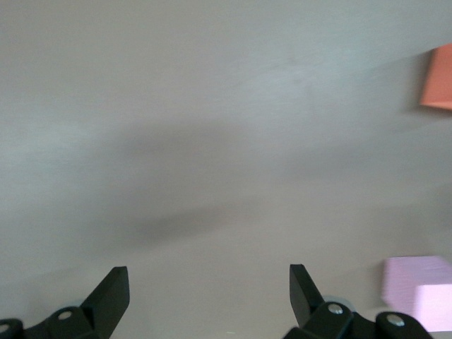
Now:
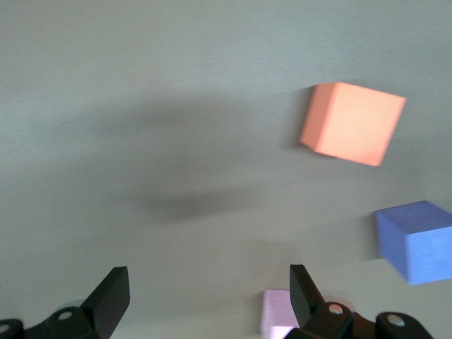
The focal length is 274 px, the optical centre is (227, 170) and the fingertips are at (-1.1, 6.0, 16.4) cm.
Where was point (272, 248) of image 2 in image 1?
[396, 215]
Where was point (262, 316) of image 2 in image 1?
[384, 285]
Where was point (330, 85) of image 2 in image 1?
out of view
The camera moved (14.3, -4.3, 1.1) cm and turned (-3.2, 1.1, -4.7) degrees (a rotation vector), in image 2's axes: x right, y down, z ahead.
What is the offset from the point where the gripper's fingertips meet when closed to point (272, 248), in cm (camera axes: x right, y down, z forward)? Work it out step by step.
Same point in image 1: (396, 215)
Lens distortion: small
With the camera's turn undone = (396, 215) rotated by (3.2, -1.1, 4.7) degrees = (384, 212)
Shift in x = 384 - 272 = 112 px
Pixels from centre = 384 - 227 = 157 px
Depth = (focal length · move right - pixels from centre · move ahead) / shift = (274 · 14.3 - 157 · 1.1) / 112 = (3918.2 - 172.7) / 112 = 3745.5 / 112 = 33.4 cm
Right of the camera = (x - centre x) · depth / focal length = (272 - 227) · 33.4 / 274 = 5.5 cm
Down from the camera = (y - centre y) · depth / focal length = (248 - 170) · 33.4 / 274 = 9.5 cm
From the fingertips = (right, down, depth) - fingertips = (5.5, 9.5, 33.4) - (-1.1, 6.0, 16.4) = (6.6, 3.5, 17.0) cm
Between the fingers? no
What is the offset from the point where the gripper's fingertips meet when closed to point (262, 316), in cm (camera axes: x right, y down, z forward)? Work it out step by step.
Same point in image 1: (384, 285)
Lens distortion: small
With the camera's turn undone = (384, 285) rotated by (3.2, -1.1, 4.7) degrees = (365, 278)
Shift in x = 365 - 262 = 103 px
Pixels from centre = 365 - 227 = 138 px
Depth = (focal length · move right - pixels from centre · move ahead) / shift = (274 · 14.3 - 138 · 1.1) / 103 = (3918.2 - 151.8) / 103 = 3766.4 / 103 = 36.6 cm
Right of the camera = (x - centre x) · depth / focal length = (262 - 227) · 36.6 / 274 = 4.7 cm
Down from the camera = (y - centre y) · depth / focal length = (316 - 170) · 36.6 / 274 = 19.5 cm
From the fingertips = (right, down, depth) - fingertips = (4.7, 19.5, 36.6) - (-1.1, 6.0, 16.4) = (5.8, 13.5, 20.2) cm
Between the fingers? no
